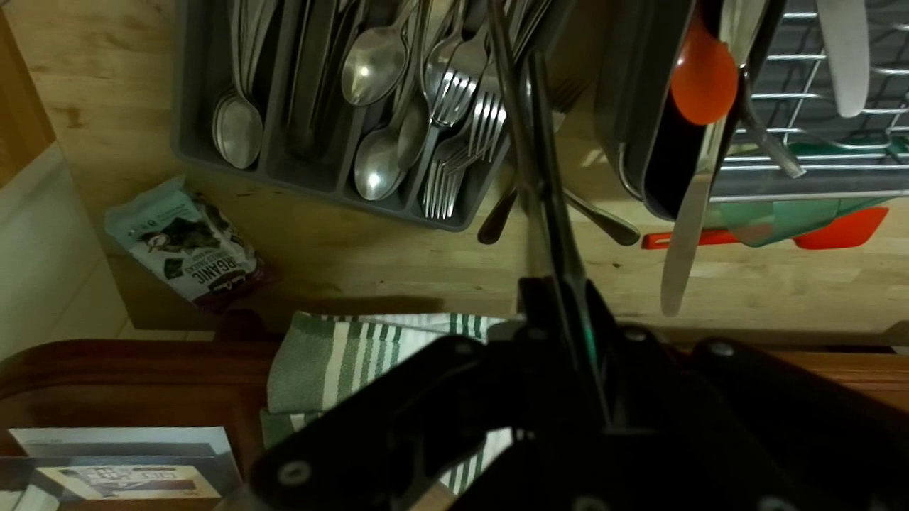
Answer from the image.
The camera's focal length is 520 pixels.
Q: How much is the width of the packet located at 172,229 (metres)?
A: Around 0.087 m across.
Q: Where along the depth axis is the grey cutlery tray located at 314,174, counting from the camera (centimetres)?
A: Estimated at 46.0 cm.
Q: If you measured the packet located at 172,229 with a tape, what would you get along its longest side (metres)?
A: 0.129 m end to end.
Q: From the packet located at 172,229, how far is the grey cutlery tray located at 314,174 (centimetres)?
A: Just about 13.9 cm.
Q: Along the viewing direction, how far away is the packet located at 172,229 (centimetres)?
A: Roughly 47.0 cm from the viewpoint.
